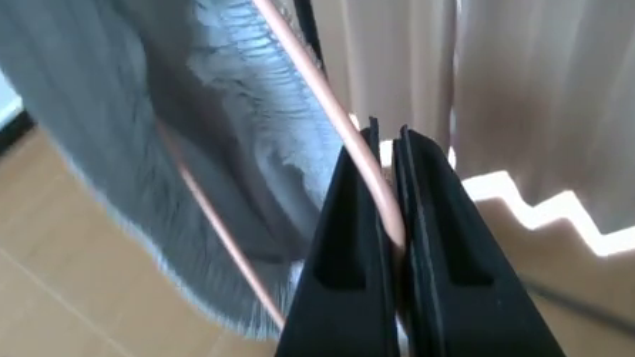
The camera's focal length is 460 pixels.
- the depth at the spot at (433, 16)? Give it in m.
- The camera is 0.796 metres from the spot at (433, 16).
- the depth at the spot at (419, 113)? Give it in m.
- The camera is 1.028 metres from the spot at (419, 113).
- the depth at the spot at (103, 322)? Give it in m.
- The camera is 1.185 metres from the spot at (103, 322).
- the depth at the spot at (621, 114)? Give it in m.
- The camera is 0.788 metres from the spot at (621, 114).
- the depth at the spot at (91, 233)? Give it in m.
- The camera is 1.321 metres from the spot at (91, 233).
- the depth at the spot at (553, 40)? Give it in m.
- The camera is 0.712 metres from the spot at (553, 40).
